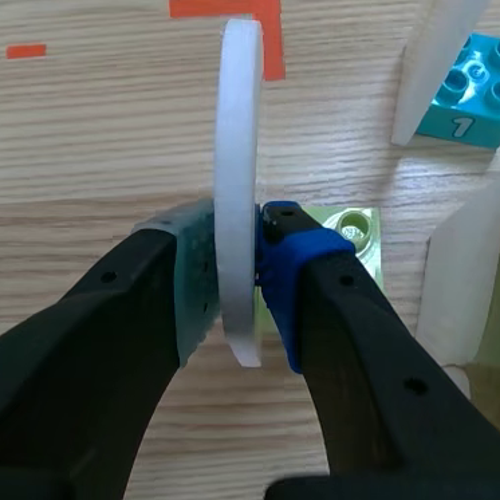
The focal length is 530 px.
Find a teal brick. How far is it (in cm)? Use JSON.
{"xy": [475, 93], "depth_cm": 17.0}
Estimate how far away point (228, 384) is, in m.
0.158
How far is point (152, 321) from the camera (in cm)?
8.8
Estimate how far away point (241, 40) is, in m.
0.087
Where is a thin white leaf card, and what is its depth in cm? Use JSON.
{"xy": [237, 111], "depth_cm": 8.6}
